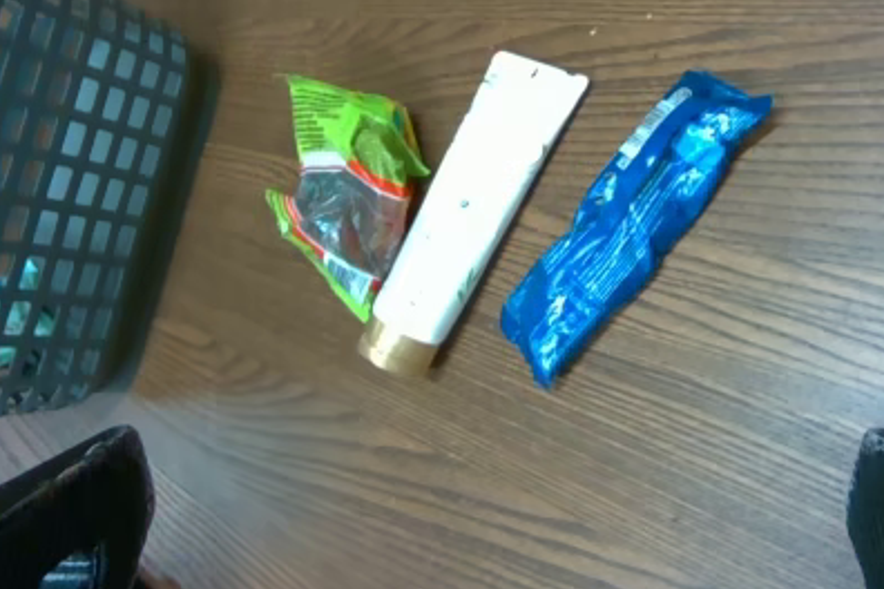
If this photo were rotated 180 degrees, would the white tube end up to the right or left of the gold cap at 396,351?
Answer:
Left
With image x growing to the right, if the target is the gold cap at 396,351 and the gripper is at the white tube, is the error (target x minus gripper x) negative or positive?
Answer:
Negative
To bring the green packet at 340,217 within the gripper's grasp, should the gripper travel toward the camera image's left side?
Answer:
Yes
